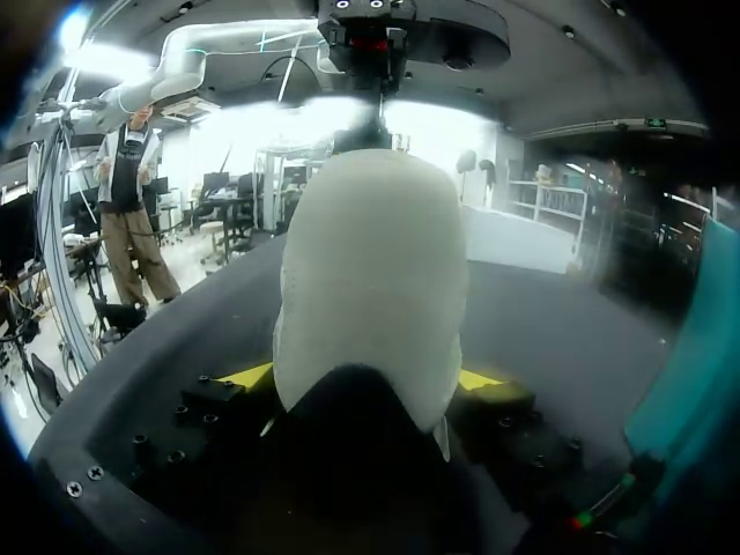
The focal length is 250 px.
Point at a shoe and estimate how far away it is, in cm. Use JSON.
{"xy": [371, 290], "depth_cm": 6.3}
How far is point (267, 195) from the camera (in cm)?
200.3
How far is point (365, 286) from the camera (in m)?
0.063
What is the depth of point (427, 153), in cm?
413.8
